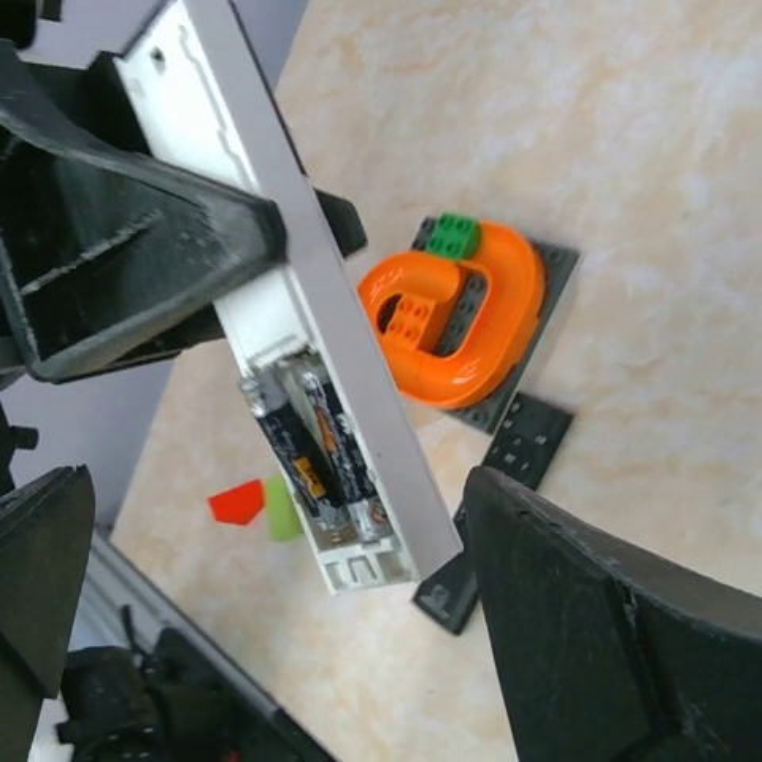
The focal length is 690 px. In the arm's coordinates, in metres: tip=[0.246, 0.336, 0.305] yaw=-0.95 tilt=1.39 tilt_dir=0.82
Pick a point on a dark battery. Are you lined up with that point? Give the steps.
Dark battery: at (289, 437)
Going straight down, the gripper lands at: (330, 496)
Error right in the picture ≈ -0.004 m
Error up in the picture ≈ 0.014 m
Picture right, in the arm's axes = (cos(yaw), sin(yaw)) = (cos(-0.95), sin(-0.95)) = (0.582, -0.813)
Picture up, in the arm's axes = (-sin(yaw), cos(yaw)) = (0.813, 0.582)
Move = error right * picture right + error up * picture up = -0.004 * (0.582, -0.813) + 0.014 * (0.813, 0.582) = (0.009, 0.011) m
Target = tip + move = (0.246, 0.336) + (0.009, 0.011) = (0.255, 0.347) m
Distance to move = sqrt(0.009^2 + 0.011^2) = 0.014 m
Lined up (within 0.02 m)? 0.014 < 0.02, so yes
